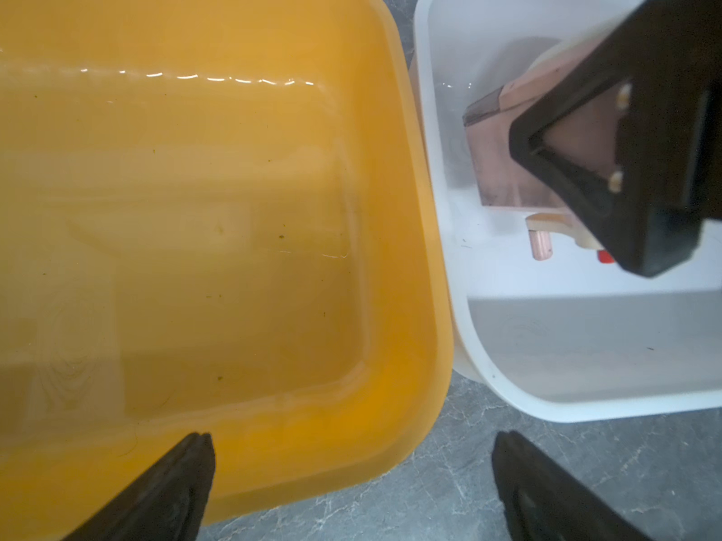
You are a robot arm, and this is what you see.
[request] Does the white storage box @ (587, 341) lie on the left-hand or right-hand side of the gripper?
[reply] right
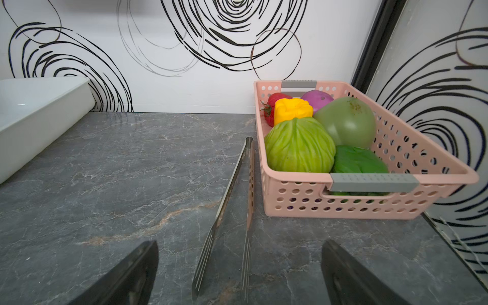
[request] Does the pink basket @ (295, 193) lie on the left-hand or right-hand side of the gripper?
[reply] right
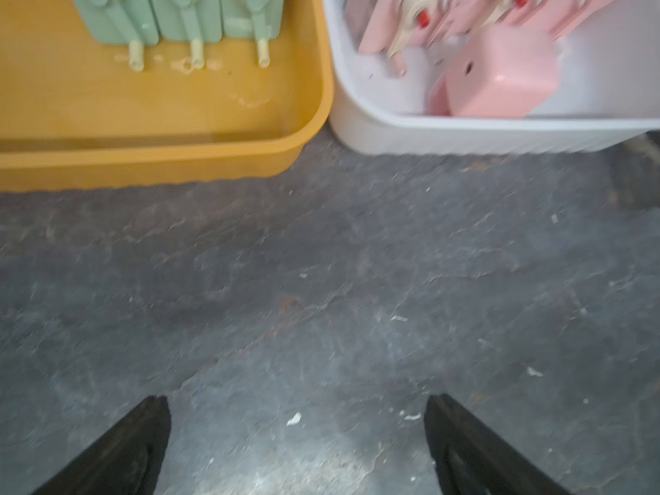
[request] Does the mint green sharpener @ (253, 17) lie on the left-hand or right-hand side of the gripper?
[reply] left
